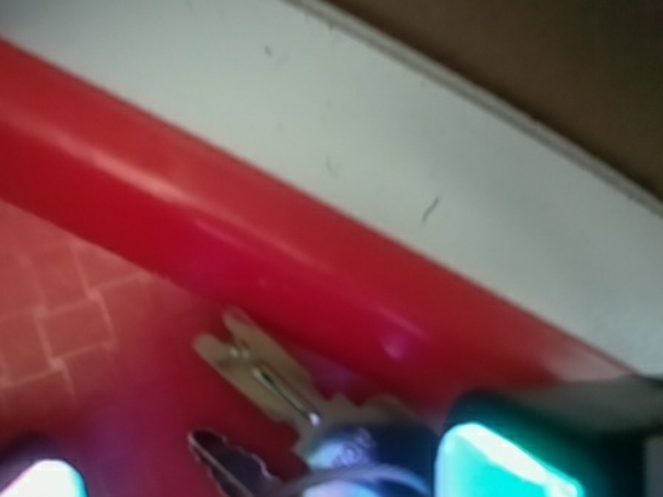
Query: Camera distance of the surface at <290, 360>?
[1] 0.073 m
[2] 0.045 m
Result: 1
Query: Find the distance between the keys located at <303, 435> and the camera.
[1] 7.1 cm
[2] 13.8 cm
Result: 1
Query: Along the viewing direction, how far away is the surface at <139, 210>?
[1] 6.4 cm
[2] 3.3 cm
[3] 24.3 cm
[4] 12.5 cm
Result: 1
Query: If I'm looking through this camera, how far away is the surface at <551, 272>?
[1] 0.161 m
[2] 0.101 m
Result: 2
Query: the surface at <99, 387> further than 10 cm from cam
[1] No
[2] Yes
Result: 1
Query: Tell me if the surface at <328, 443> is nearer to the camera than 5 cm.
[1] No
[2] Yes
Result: 1
